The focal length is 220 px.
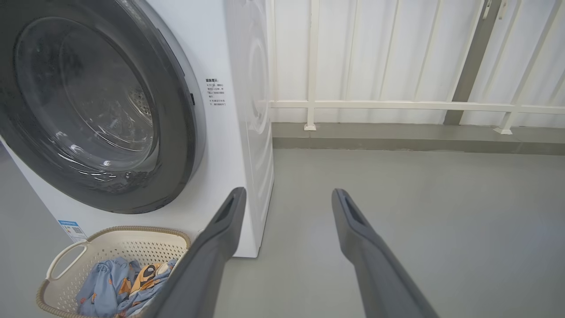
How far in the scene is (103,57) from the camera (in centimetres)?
38.9

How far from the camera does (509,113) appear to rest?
3.577ft

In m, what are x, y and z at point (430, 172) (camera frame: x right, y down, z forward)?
(0.688, 0.069, 0.993)

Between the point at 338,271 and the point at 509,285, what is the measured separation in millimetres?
432

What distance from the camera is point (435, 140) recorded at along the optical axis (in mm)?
1157

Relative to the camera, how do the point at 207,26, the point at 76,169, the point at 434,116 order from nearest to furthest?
the point at 207,26 < the point at 76,169 < the point at 434,116

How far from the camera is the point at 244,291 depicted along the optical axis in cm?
54.1

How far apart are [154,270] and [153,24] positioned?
1.772 ft

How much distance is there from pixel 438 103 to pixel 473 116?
294 mm

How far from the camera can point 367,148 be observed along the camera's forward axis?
1.235 meters

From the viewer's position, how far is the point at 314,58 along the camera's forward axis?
43.63 inches

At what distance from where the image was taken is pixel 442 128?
4.218 feet

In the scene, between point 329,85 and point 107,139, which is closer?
point 107,139

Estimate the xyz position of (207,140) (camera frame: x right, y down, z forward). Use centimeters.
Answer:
(-14.1, -3.4, 42.5)

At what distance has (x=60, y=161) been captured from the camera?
467 millimetres

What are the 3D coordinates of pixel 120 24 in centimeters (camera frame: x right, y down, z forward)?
(-22.7, -18.9, 30.1)

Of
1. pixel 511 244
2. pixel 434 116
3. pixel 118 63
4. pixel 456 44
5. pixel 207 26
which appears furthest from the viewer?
pixel 434 116

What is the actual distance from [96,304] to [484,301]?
0.888 metres

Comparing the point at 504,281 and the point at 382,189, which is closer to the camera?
the point at 504,281

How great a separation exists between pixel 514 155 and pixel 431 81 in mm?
584

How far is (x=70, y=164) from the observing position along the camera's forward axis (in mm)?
472

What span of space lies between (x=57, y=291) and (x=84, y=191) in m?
0.215
